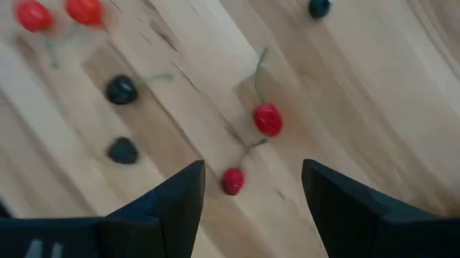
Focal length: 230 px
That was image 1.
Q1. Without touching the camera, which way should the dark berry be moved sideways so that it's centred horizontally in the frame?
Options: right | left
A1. right

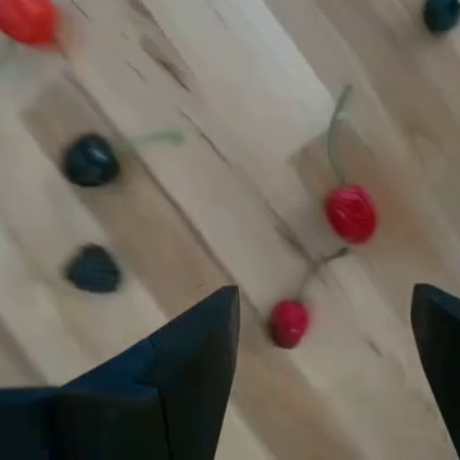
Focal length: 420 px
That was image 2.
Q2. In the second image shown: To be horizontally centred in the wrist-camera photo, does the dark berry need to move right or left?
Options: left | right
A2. right

